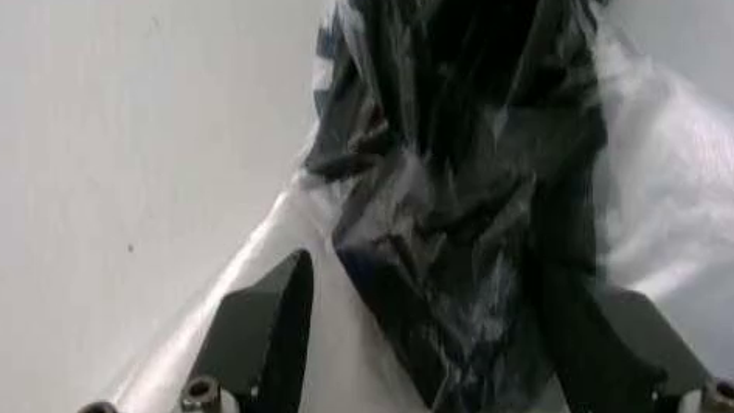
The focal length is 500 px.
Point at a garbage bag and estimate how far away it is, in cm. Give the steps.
Pixel: (460, 129)
Endpoints: (308, 156), (589, 181)
Span in pixels = √((589 − 308)² + (181 − 156)²) = 282 px
Actual span ≈ 7.4 cm
Distance = focal length × actual span ÷ span in pixels = 500 × 7.4 ÷ 282 = 13.1 cm
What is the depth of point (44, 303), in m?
0.205
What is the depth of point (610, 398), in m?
0.095
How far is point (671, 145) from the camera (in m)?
0.118
